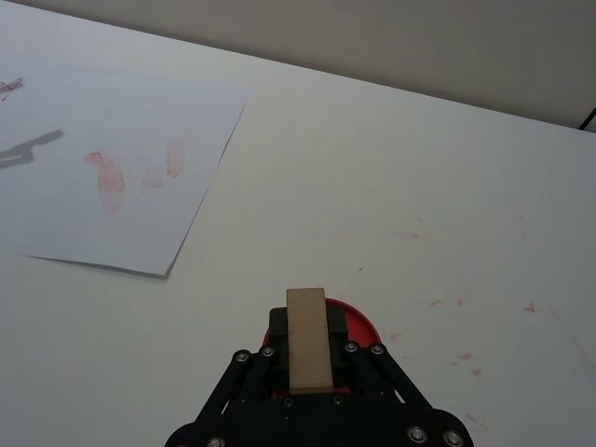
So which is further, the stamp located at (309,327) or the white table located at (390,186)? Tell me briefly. That would be the white table.
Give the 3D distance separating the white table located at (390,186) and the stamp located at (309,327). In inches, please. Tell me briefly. 6.3 inches or so.
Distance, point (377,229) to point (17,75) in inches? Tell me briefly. About 13.6 inches apart.
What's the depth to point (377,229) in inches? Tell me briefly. Approximately 10.0 inches.
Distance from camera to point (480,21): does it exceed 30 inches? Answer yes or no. No
